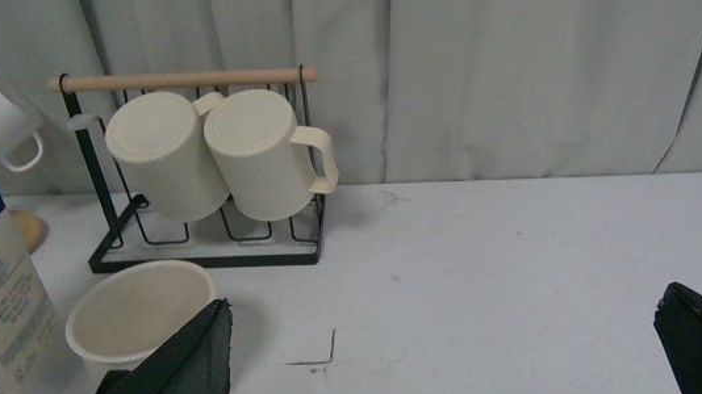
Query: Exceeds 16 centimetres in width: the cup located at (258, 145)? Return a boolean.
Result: false
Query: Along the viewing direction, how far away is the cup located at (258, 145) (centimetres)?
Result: 41.7
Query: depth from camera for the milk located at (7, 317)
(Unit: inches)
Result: 12.3
